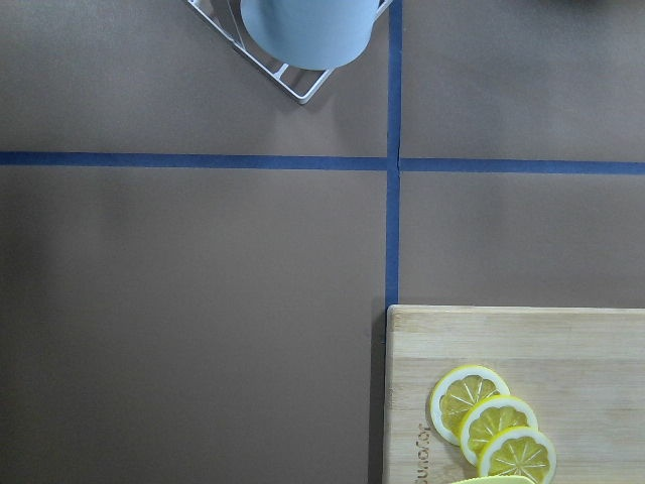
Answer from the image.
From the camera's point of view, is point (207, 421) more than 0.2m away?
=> yes
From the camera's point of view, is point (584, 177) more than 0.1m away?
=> yes
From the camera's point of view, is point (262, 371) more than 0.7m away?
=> no
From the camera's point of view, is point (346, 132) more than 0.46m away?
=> no
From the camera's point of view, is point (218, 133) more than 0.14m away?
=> yes
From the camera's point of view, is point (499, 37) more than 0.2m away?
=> yes
